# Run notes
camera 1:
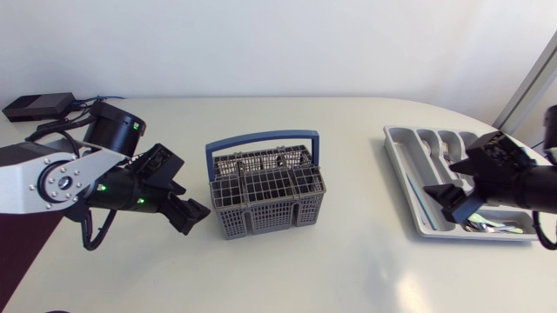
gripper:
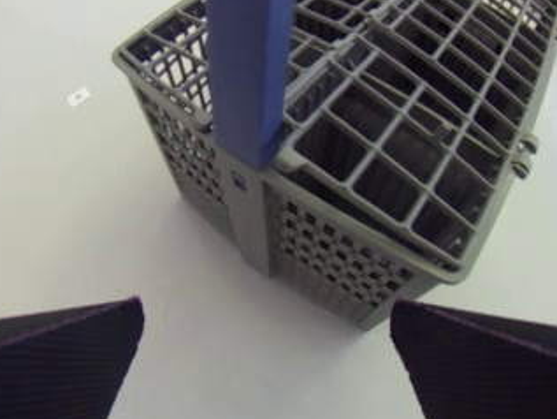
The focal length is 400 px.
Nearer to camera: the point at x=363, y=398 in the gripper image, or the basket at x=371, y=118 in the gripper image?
basket at x=371, y=118 in the gripper image
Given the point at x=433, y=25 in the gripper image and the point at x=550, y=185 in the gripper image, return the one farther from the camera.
point at x=550, y=185 in the gripper image
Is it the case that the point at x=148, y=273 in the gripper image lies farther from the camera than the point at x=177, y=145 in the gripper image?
yes
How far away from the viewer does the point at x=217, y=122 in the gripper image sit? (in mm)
111
